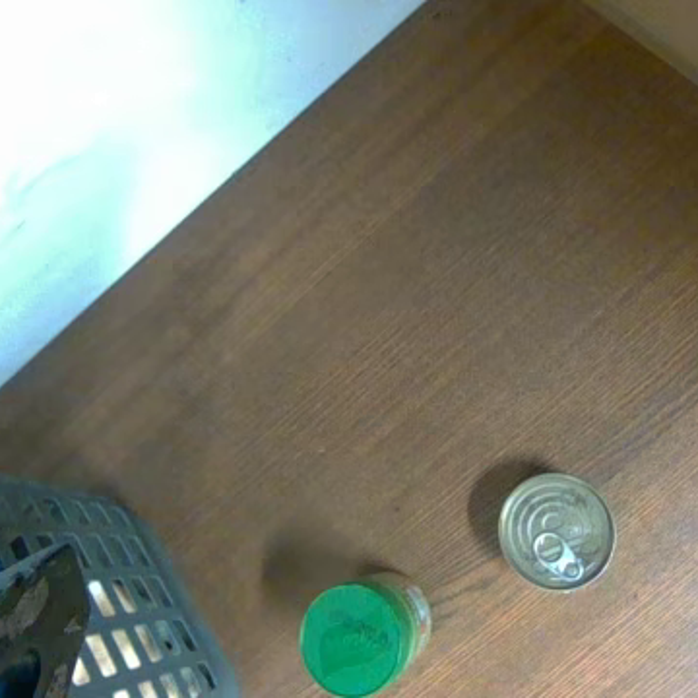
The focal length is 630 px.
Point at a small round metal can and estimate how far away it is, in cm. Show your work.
Location: (557, 524)
Opposite edges: (556, 474), (556, 590)
Span in pixels = 590 − 474 = 116 px
Real span ≈ 7.4 cm
Depth = focal length × real span ÷ span in pixels = 630 × 7.4 ÷ 116 = 40.2 cm
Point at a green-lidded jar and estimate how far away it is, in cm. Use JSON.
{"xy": [367, 627], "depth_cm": 37.9}
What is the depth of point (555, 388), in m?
0.470
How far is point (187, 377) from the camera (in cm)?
54.8
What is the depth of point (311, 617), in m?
0.387
